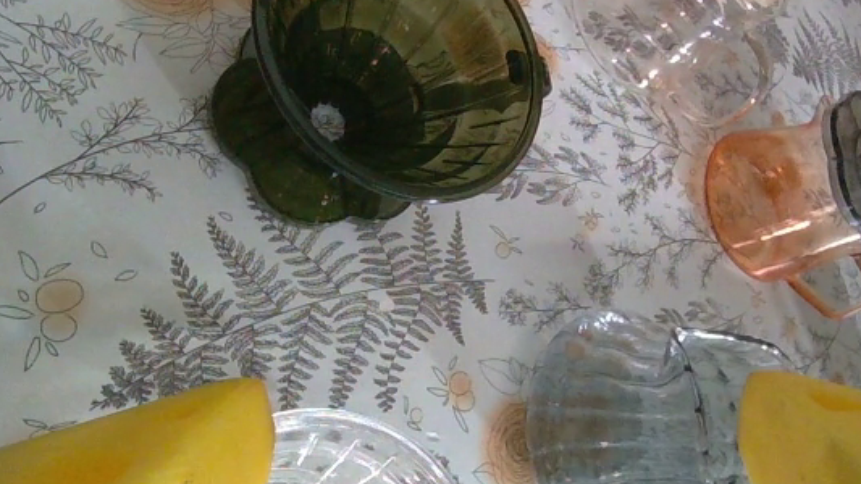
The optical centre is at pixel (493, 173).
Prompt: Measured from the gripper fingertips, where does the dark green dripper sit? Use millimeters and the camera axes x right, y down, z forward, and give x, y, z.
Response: [-48, -82, 171]

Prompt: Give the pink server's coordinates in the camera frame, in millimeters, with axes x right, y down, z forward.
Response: [177, 20, 387]

